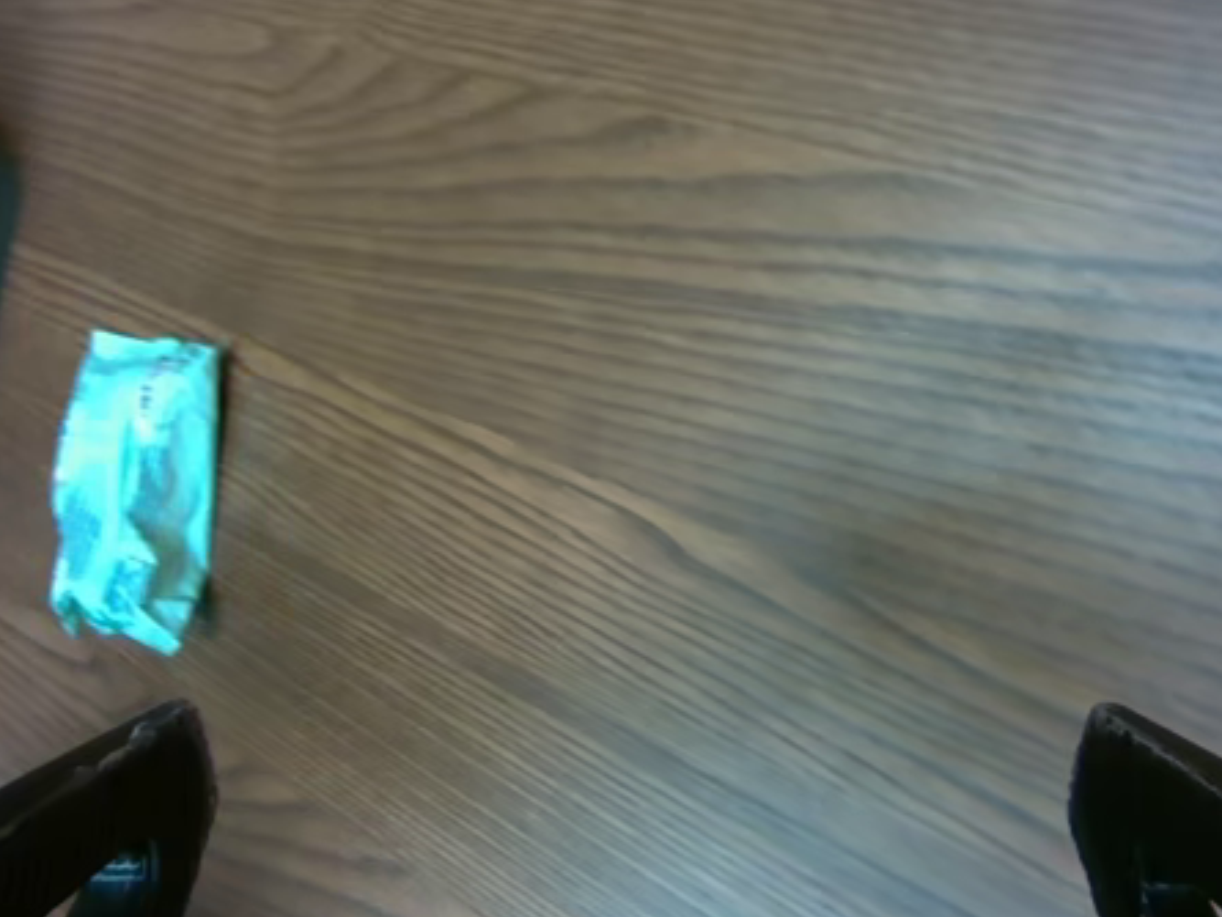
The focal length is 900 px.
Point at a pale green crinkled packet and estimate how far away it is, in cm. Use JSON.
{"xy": [135, 462], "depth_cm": 34.7}
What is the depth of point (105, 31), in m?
0.401
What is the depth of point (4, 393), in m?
0.428
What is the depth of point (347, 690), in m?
0.339
